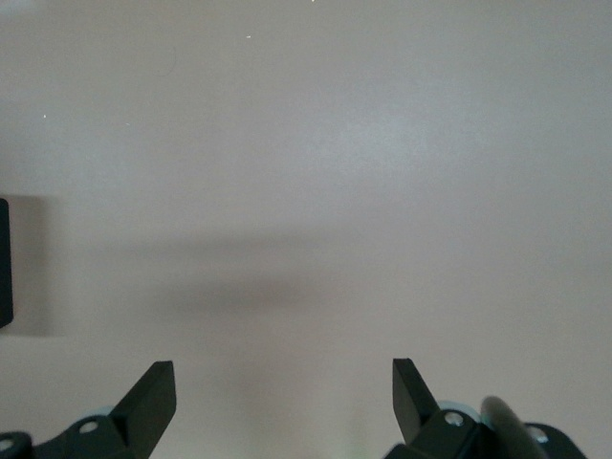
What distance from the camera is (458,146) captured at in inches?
23.39

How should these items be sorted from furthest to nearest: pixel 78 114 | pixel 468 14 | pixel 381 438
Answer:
pixel 381 438 > pixel 78 114 > pixel 468 14

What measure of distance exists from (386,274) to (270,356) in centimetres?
25.0

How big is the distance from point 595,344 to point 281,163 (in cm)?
61.6

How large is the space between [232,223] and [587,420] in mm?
708

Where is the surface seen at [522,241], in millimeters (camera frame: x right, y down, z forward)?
(355, 17, 609)

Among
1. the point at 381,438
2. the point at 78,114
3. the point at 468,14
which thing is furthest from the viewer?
the point at 381,438

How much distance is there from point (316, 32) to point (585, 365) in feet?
2.36

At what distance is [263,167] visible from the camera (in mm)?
611

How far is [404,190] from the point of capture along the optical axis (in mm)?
607

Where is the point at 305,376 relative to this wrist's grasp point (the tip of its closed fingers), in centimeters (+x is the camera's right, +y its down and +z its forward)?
(0.6, 19.8, 49.1)

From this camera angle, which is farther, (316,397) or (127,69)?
(316,397)

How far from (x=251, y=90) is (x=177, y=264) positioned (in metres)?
0.32

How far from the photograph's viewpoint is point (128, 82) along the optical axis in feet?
1.97

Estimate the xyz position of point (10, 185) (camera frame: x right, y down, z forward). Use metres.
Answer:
(-0.512, -0.079, 0.631)

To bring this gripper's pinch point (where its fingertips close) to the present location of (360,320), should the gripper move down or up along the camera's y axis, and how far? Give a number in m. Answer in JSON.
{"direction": "down", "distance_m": 0.095}

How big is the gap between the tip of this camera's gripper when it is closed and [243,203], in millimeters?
478

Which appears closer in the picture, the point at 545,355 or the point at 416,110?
the point at 416,110

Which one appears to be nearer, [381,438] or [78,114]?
[78,114]

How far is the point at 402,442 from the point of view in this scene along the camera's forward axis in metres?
0.66

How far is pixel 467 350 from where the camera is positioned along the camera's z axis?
637 mm

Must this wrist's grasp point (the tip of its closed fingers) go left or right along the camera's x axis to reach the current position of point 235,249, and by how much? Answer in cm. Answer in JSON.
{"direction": "left", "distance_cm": 11.3}

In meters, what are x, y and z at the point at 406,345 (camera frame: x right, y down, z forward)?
(0.171, 0.199, 0.640)

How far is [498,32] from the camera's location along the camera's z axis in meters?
0.57

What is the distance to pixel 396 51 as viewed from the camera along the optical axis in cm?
57.9

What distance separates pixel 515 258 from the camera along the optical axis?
0.61m

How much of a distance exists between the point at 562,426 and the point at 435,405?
0.73 m
